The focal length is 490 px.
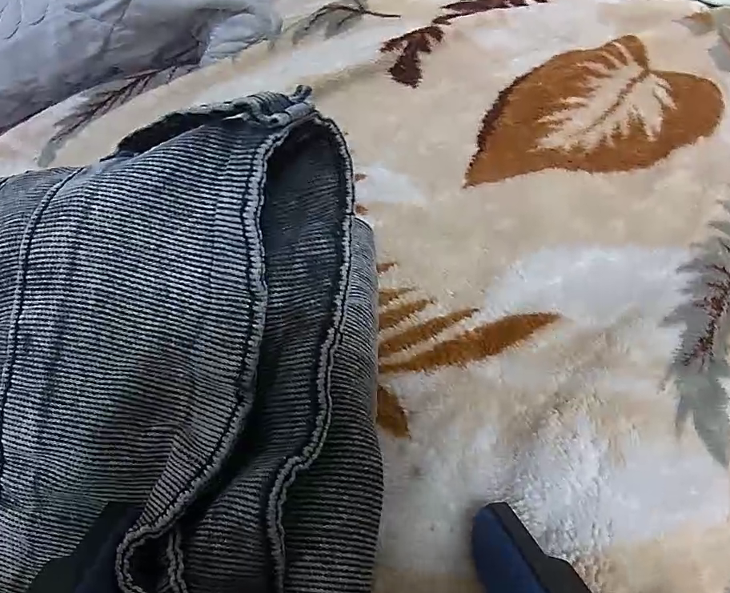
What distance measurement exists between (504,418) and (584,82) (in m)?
0.193

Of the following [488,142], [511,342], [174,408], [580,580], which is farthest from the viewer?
[488,142]

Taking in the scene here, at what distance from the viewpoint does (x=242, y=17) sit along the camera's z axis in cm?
26.6

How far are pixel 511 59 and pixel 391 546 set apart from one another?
24.4cm

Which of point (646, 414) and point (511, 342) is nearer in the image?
point (646, 414)

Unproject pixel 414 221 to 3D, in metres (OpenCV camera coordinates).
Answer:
(0.018, -0.028, 0.178)

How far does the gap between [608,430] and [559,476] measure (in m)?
0.018

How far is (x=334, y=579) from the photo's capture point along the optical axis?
0.084m

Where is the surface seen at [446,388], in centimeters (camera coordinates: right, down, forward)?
(2.3, 2.5, 13.5)

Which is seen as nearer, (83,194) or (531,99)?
(83,194)

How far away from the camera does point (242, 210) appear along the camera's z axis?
0.109m

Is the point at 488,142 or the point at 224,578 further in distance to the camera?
the point at 488,142

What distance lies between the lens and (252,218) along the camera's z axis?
0.108 meters

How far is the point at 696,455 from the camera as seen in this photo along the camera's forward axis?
0.103 metres

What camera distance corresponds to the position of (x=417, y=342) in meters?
0.147

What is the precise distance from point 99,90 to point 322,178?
26.6cm

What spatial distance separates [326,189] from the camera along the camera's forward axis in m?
0.119

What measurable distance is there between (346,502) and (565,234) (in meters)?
0.122

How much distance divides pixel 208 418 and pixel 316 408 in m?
0.022

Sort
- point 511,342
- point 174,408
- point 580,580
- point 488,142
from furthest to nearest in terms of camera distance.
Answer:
point 488,142
point 511,342
point 174,408
point 580,580

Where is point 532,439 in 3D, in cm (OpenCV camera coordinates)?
(4.4, 3.5, 11.7)

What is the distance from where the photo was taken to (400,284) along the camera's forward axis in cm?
16.2

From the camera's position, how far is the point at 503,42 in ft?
0.824
